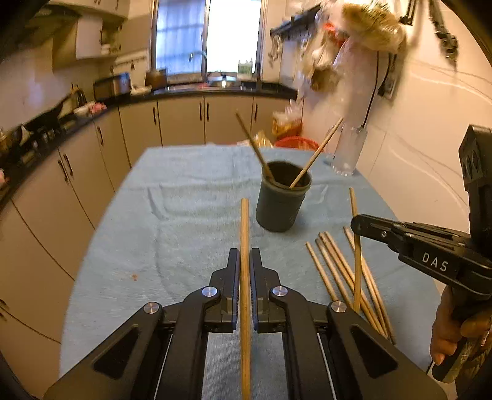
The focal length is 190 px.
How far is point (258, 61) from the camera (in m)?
1.507
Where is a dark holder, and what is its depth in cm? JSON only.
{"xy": [279, 203], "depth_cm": 29.0}
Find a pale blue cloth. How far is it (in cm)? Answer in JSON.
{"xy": [168, 230], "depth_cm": 31.4}
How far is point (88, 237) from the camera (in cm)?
86.8
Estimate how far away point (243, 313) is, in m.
0.108
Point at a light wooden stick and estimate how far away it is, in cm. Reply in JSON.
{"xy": [334, 130], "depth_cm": 27.4}
